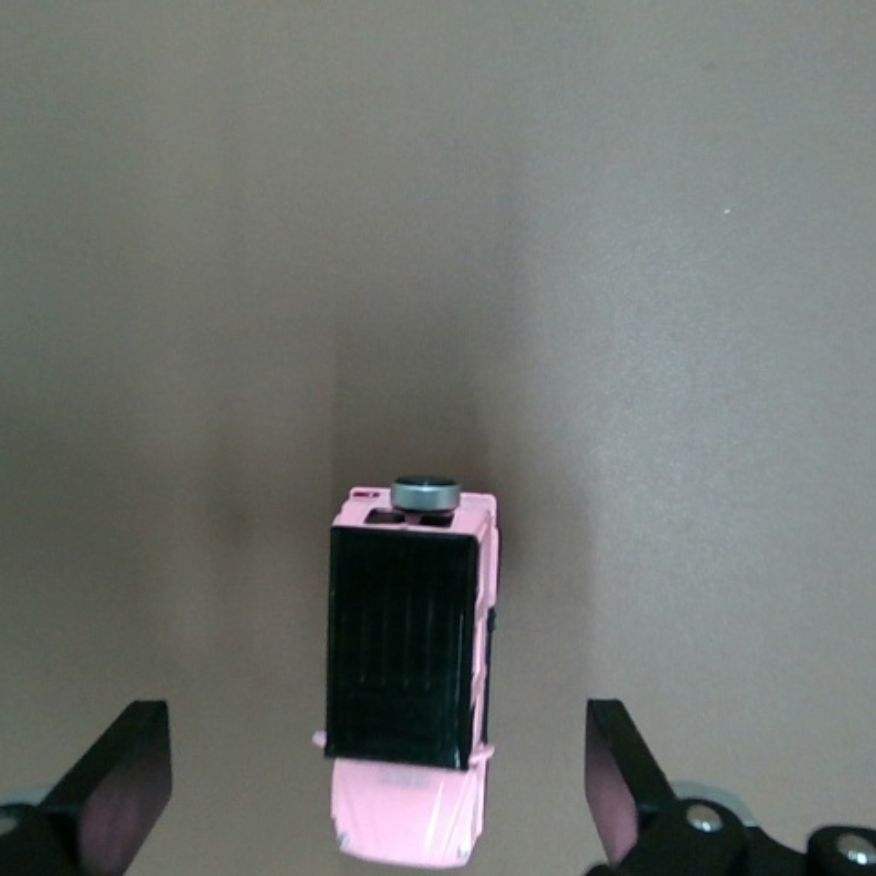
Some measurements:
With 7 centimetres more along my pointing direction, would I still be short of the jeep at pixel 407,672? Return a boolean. False
